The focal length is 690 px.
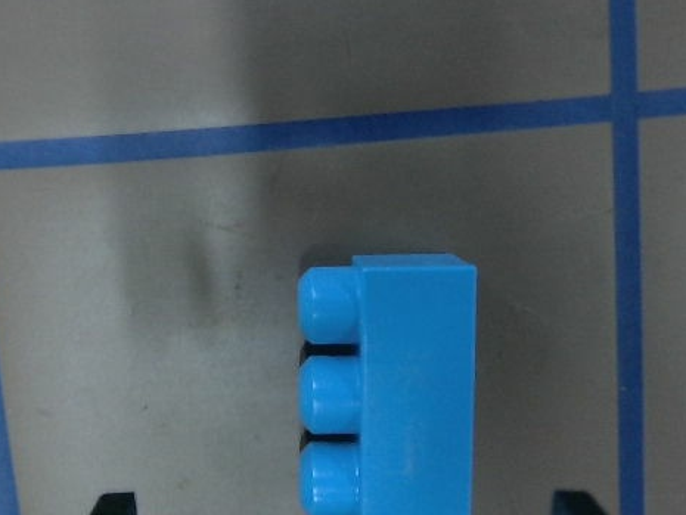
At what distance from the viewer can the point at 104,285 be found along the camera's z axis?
24.2 centimetres

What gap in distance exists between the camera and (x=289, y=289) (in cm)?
24.9

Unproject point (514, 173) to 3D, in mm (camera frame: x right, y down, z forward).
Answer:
(60, -30, 248)

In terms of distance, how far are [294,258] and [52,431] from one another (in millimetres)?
110

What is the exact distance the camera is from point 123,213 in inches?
9.40

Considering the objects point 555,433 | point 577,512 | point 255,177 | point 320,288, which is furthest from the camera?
point 555,433

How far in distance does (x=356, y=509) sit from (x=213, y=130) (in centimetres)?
13.7

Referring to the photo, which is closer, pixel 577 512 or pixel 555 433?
pixel 577 512

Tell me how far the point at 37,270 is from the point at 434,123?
0.15 m

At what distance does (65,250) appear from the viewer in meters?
0.24

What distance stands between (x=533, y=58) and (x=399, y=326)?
106mm

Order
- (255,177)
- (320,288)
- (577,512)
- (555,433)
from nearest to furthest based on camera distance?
(577,512)
(320,288)
(255,177)
(555,433)

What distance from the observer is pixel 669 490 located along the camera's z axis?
275 millimetres

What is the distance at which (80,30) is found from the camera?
0.745 feet

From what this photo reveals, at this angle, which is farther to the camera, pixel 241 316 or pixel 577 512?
pixel 241 316

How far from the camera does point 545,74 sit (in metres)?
0.24

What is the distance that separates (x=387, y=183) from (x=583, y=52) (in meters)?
0.08

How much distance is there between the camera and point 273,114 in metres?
0.24

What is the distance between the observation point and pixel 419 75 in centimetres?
24.0

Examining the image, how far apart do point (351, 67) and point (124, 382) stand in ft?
0.46

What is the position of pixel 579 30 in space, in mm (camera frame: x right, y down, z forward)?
(81, -79, 243)

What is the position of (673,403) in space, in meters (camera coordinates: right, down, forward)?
(0.125, 0.055, 0.269)

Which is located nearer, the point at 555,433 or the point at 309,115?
the point at 309,115
